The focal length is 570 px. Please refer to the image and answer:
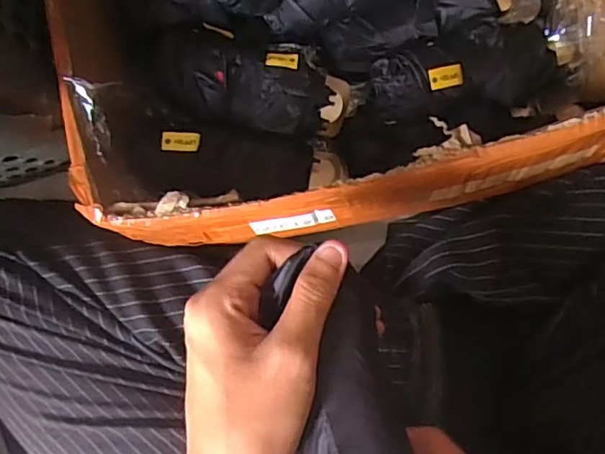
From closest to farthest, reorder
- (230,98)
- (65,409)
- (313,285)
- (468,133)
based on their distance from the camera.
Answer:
(313,285) < (468,133) < (65,409) < (230,98)

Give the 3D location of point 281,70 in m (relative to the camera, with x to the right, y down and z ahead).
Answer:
(-0.018, -0.130, 0.475)

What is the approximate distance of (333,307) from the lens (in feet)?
0.875

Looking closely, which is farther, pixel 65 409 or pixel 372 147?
pixel 372 147

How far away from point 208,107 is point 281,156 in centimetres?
7.2

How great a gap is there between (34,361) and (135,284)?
0.300 ft

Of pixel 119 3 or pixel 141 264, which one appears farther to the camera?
pixel 119 3

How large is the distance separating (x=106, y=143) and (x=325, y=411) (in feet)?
0.799

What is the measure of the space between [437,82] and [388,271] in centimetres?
16.0

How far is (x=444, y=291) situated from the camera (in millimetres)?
435

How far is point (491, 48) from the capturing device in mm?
479

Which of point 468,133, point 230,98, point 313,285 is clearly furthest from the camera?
point 230,98

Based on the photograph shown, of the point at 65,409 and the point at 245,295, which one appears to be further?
the point at 65,409

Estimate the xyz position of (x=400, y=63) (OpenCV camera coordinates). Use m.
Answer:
(0.082, -0.136, 0.474)

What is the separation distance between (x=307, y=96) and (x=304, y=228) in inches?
4.76

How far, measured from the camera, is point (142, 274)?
1.401 ft

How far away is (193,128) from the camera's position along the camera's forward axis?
476 mm

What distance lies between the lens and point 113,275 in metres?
0.424

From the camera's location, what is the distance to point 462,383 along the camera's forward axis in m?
0.409

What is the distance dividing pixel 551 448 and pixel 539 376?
0.157 ft

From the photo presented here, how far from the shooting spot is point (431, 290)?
437 mm

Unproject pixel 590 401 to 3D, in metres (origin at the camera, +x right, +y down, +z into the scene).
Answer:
(0.199, 0.121, 0.394)

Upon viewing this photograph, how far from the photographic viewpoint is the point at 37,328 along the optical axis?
0.414m
